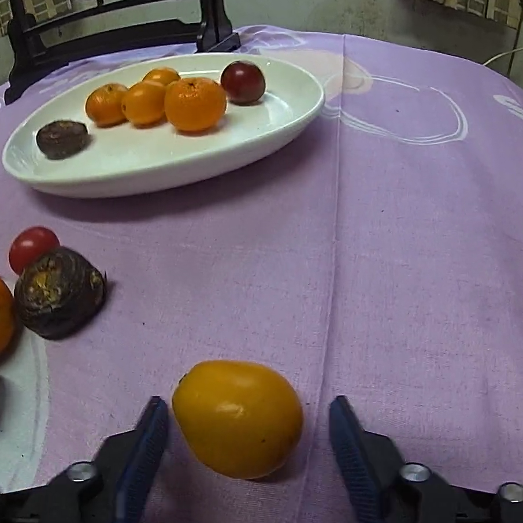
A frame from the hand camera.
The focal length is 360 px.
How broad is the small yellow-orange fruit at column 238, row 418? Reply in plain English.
Approximately 39 mm.
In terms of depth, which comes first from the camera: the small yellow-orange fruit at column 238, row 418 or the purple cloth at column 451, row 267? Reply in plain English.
the small yellow-orange fruit
